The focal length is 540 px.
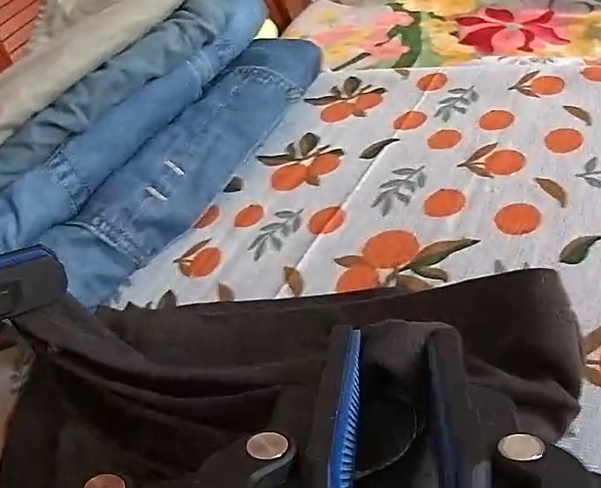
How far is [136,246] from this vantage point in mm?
299

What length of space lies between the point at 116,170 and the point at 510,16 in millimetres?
893

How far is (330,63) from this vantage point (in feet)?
3.13

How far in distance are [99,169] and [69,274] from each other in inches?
2.52

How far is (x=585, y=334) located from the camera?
17.5 centimetres

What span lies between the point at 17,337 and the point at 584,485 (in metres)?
0.34

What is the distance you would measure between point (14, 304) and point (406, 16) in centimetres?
102.8

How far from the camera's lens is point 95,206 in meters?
0.29

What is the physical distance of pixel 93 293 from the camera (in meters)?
0.29

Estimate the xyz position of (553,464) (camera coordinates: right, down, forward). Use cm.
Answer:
(3.6, 3.4, 6.9)

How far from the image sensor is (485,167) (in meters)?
0.26

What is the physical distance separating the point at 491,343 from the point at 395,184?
0.14 metres

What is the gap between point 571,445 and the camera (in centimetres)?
15.0

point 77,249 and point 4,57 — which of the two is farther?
point 4,57

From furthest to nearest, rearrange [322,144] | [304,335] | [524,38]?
[524,38], [322,144], [304,335]

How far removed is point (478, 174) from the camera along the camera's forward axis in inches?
10.14

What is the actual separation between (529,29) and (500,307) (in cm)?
88.2

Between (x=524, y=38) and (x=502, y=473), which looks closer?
(x=502, y=473)

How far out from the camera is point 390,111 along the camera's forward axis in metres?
0.33

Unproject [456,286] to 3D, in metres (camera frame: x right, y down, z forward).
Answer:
(0.050, 0.014, 0.169)

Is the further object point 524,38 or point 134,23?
point 524,38

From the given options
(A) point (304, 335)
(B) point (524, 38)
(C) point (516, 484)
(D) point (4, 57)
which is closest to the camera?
(C) point (516, 484)

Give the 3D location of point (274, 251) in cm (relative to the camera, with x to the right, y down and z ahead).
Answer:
(-1.4, 0.4, 27.7)
